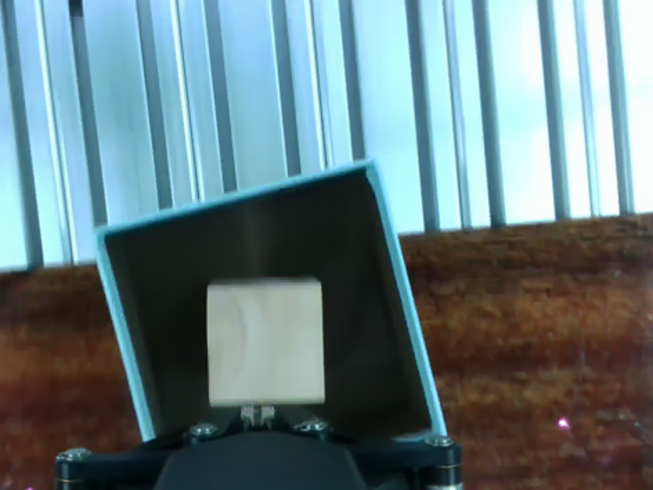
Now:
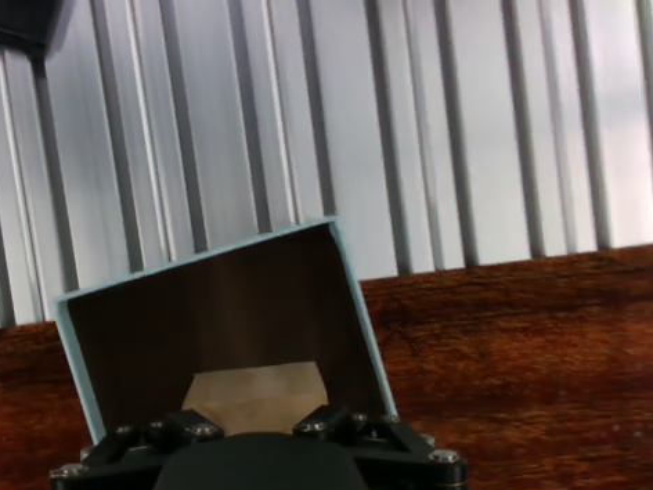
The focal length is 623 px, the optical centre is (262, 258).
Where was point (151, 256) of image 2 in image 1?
[181, 203]
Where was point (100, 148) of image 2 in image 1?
[135, 93]
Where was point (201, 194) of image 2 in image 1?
[234, 143]
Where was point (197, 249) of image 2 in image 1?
[226, 192]
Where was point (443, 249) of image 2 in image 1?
[471, 208]
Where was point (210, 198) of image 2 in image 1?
[243, 147]
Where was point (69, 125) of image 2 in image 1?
[106, 68]
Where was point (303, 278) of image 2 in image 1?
[332, 230]
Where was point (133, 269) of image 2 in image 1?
[163, 215]
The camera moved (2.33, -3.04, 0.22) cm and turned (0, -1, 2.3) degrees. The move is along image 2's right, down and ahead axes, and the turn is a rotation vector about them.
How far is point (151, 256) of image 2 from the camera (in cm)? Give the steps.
Match in image 1: (181, 203)
Lens distortion: small
Corrected for the turn = (181, 203) rotated by (0, 1, -2.3) degrees = (190, 206)
Parallax in y = 206 - 256 = -50 px
Pixels from centre = 206 - 258 = -52 px
Depth = (focal length · move down - pixels from centre · move ahead) / parallax = (623 · (-3.04) - (-52) · 0.22) / (-50) = (-1893.92 - (-11.44)) / (-50) = -1882.48 / (-50) = 37.6 cm
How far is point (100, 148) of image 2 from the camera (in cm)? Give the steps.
Match in image 1: (135, 93)
Lens distortion: small
Corrected for the turn = (135, 93) rotated by (0, 1, -2.3) degrees = (140, 99)
Parallax in y = 99 - 148 = -49 px
Pixels from centre = 99 - 258 = -159 px
Depth = (focal length · move down - pixels from centre · move ahead) / parallax = (623 · (-3.04) - (-159) · 0.22) / (-49) = (-1893.92 - (-34.98)) / (-49) = -1858.94 / (-49) = 37.9 cm
